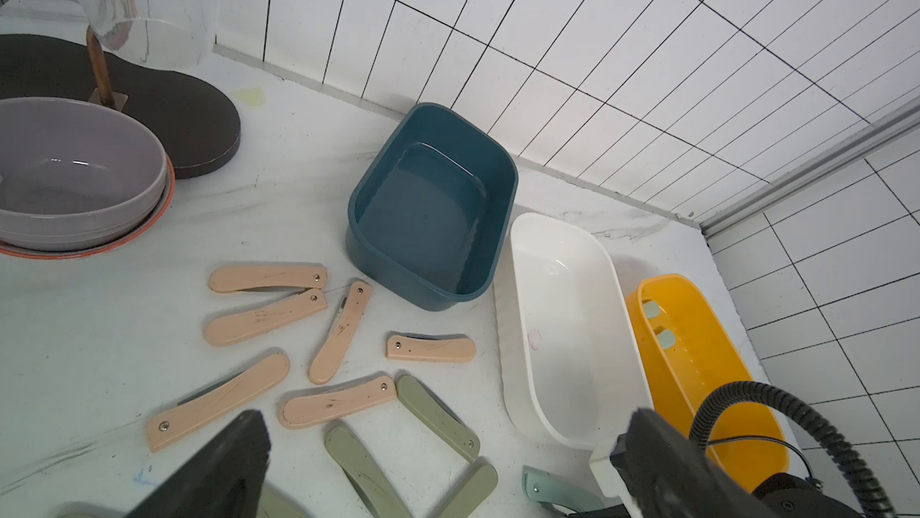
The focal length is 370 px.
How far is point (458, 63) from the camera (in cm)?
51.8
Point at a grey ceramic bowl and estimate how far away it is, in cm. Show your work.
Location: (46, 170)
Endpoints: (45, 97), (45, 250)
Apparent span = 250 - 97 = 153 px
Physical span ~ 11.0 cm
Distance = focal length * physical span / apparent span = 370 * 11.0 / 153 = 26.6 cm
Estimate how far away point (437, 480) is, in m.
0.33
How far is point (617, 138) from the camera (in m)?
0.63
